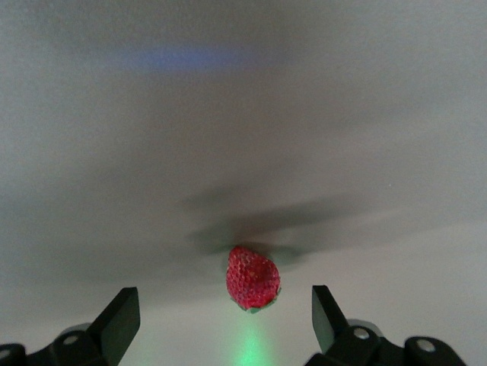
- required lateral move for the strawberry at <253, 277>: Right
